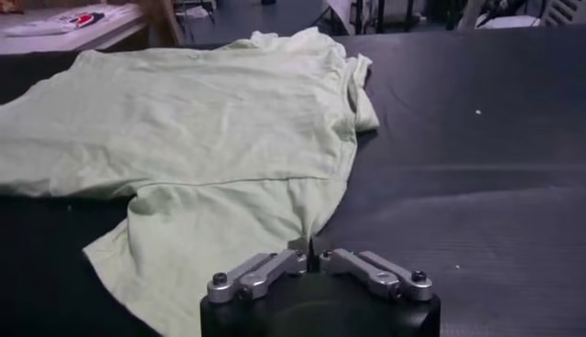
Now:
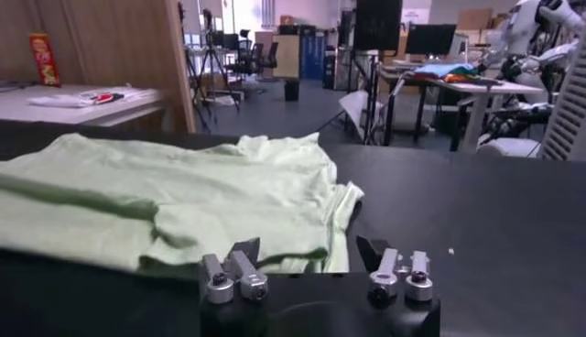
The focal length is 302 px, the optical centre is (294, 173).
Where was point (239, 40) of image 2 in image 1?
out of view
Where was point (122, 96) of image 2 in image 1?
[102, 15]
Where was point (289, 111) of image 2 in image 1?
[269, 16]
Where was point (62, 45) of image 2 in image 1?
out of view
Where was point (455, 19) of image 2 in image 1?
out of view
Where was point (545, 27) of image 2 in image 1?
out of view
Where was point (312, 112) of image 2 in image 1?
[294, 13]
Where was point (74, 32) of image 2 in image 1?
out of view
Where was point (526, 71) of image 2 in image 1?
out of view
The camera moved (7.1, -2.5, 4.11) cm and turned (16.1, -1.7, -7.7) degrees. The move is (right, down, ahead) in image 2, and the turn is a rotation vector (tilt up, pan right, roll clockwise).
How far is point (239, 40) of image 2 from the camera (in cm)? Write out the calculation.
Match in image 1: out of view, so can't triangulate
Depth ~ 620.4 cm
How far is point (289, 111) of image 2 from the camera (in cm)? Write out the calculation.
Match in image 1: (269, 16)
Lens distortion: small
Corrected for the turn = (269, 16) rotated by (-16.1, 1.7, 7.7) degrees = (294, 111)
Parallax in x = 294 - 289 = 5 px, too small to triangulate
Depth ~ 453.1 cm
